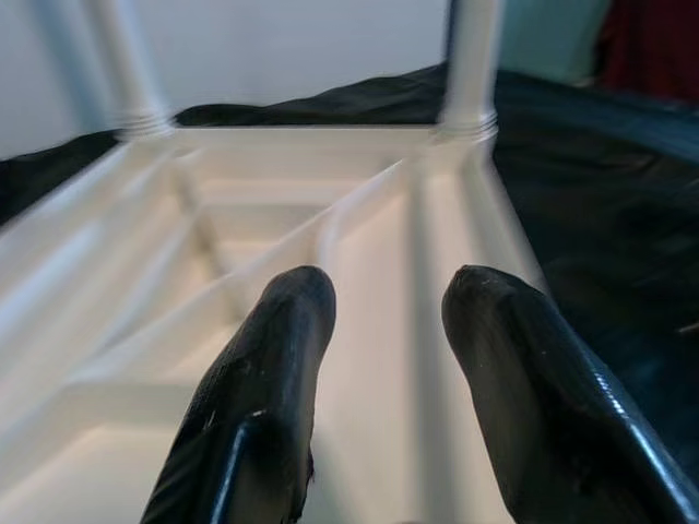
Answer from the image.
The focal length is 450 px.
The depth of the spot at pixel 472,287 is 8.8 cm.
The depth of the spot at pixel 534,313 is 7.0 cm.
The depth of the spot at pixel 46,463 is 16.7 cm.
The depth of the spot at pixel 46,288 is 24.0 cm.
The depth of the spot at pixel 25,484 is 16.1 cm.
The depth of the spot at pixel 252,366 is 6.4 cm.
